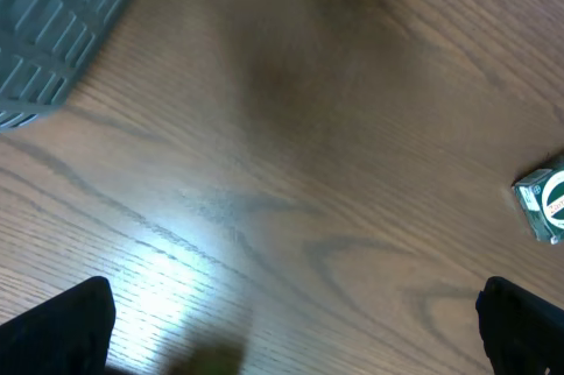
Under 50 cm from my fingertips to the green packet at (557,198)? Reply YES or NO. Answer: YES.
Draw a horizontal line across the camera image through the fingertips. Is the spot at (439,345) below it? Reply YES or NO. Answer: YES.
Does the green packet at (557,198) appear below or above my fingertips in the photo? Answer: Above.
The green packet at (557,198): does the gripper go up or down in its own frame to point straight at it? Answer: Down.
